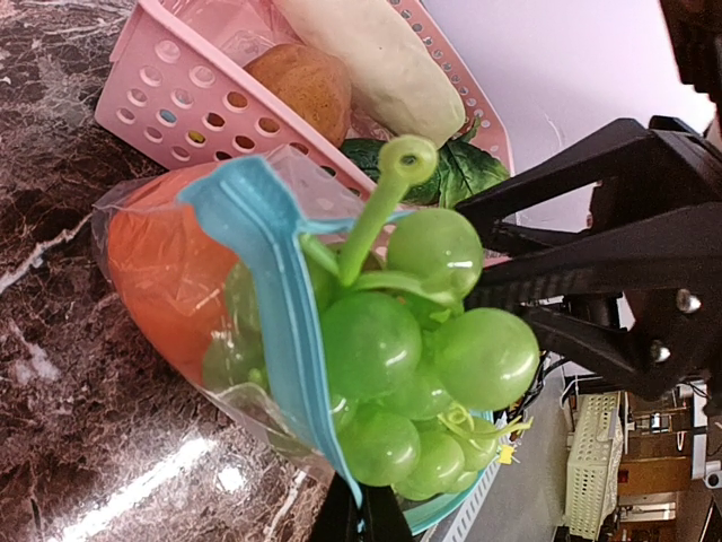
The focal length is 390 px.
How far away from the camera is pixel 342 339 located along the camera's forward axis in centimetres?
6.1

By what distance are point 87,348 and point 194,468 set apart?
0.071 metres

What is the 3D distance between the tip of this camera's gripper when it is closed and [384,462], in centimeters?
2.9

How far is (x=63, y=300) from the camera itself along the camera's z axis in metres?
0.122

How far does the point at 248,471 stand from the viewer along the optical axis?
0.169 meters

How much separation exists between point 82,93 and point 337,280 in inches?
6.46

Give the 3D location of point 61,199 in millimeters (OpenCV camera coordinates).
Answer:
(-119, -30, 126)

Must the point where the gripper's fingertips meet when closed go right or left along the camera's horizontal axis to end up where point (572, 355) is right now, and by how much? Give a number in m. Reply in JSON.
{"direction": "right", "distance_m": 0.065}

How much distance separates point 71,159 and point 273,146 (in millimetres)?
91

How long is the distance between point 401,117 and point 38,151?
0.699 feet

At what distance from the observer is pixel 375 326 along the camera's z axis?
0.060 m

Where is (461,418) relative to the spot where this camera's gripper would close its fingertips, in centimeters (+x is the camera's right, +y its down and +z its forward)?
(2.8, -1.3, 0.7)

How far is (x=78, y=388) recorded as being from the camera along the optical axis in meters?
0.120

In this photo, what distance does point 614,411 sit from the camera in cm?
59.0

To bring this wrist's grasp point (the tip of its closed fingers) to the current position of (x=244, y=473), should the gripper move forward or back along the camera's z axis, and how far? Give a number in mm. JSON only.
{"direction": "forward", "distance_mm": 74}

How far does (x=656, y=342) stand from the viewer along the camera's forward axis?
89mm

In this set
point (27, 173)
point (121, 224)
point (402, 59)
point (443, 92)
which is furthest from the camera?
point (443, 92)

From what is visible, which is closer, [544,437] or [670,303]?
[670,303]

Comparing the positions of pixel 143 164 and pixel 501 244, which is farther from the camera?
pixel 143 164

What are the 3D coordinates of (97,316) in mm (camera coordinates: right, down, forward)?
(-102, 18, 132)

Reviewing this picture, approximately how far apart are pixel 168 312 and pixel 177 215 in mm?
22

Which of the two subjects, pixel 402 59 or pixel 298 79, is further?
pixel 402 59

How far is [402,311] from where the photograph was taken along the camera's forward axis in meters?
0.064

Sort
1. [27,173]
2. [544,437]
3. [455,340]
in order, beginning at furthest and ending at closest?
[544,437], [27,173], [455,340]

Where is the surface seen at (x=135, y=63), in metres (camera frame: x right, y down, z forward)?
(-0.074, -0.072, 0.106)

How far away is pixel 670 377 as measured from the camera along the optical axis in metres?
0.087
